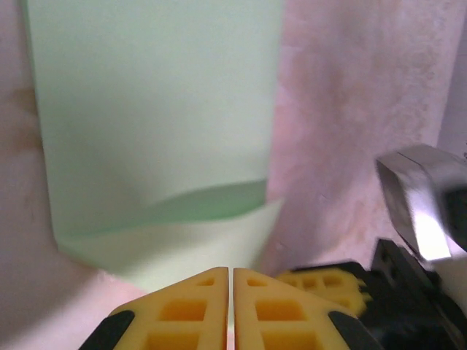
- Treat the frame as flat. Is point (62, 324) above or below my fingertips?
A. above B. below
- B
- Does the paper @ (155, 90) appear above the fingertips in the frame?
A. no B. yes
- B
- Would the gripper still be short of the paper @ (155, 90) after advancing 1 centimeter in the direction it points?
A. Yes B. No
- A
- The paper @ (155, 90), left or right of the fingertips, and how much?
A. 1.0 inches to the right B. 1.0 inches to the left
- B
